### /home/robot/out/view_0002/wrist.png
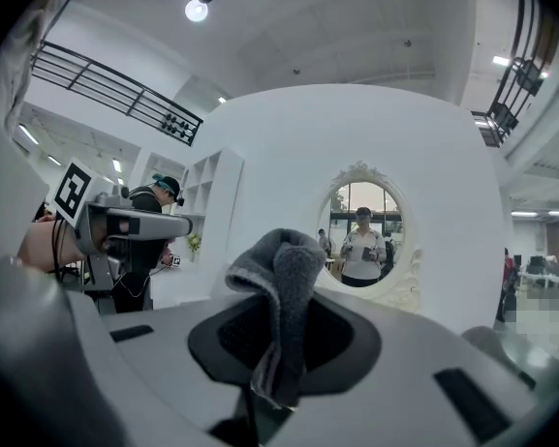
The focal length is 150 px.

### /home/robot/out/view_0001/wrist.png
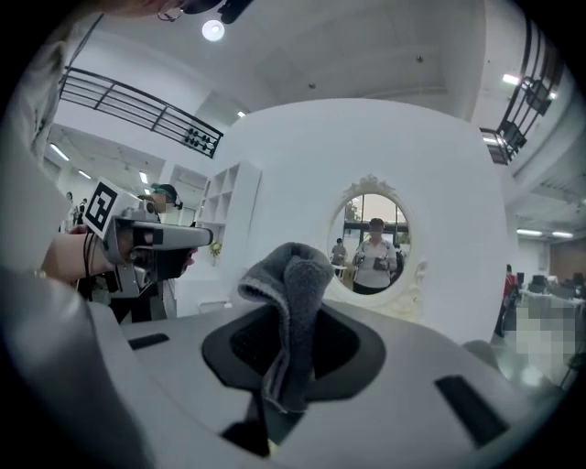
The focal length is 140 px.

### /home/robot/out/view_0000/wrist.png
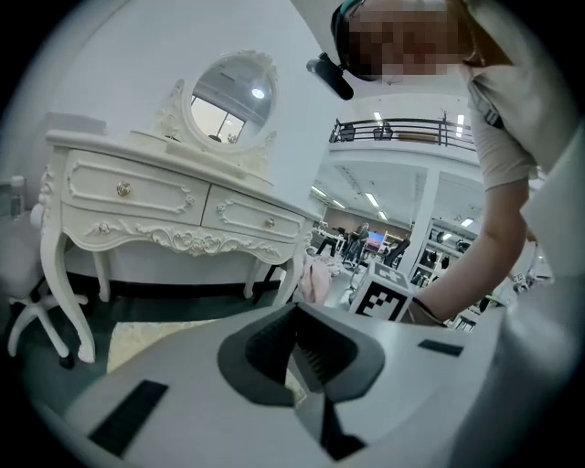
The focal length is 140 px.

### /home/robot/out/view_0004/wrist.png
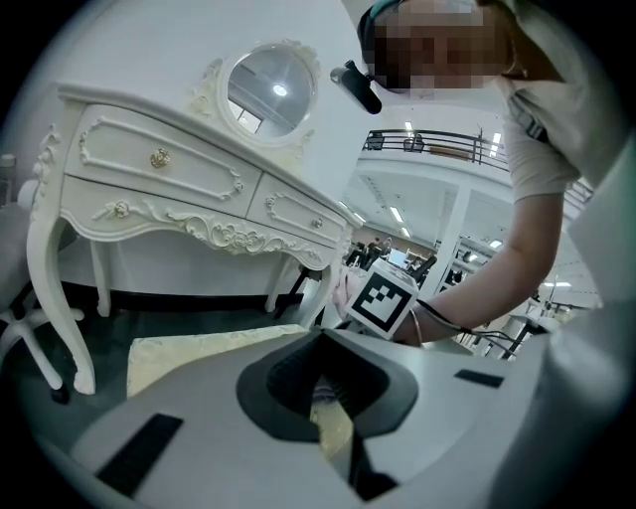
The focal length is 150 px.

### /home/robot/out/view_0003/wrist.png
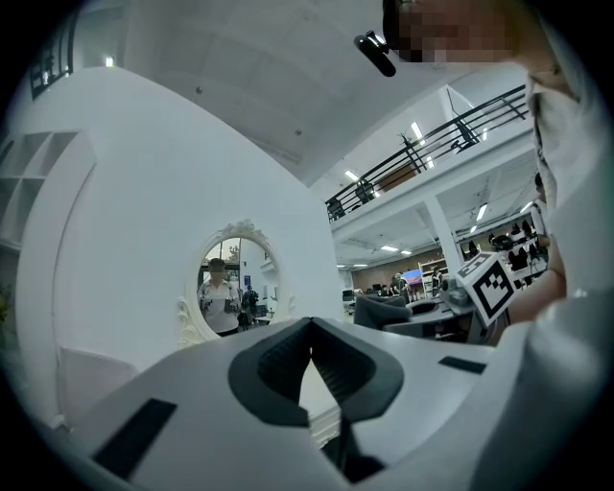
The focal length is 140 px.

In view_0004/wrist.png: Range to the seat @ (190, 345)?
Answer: 6.3 inches
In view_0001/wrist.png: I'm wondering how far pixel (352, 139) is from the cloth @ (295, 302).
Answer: 44.2 inches
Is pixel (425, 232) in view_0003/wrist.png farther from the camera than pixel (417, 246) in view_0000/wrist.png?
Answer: Yes
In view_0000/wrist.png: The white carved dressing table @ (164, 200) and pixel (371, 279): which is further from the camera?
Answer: The white carved dressing table @ (164, 200)
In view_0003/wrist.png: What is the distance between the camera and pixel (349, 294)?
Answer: 204.6 inches
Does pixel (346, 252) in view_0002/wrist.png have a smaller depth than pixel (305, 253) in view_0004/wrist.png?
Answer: No
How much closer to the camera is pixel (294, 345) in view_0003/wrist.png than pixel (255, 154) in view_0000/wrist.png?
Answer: 24.7 inches
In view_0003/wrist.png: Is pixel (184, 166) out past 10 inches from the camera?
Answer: Yes
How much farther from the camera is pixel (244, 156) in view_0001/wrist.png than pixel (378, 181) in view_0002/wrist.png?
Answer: 49.7 inches
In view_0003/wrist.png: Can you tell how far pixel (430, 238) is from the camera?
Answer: 162.7 inches
